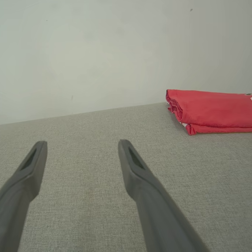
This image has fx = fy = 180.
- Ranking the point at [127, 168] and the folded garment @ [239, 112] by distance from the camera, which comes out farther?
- The folded garment @ [239, 112]
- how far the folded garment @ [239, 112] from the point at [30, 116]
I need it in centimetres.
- 60.9 centimetres
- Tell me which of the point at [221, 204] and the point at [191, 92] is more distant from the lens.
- The point at [191, 92]
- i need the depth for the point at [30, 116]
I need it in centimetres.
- 61.7 centimetres
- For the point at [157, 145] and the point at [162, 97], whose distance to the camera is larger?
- The point at [162, 97]
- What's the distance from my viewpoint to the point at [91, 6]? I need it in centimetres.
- 50.8 centimetres
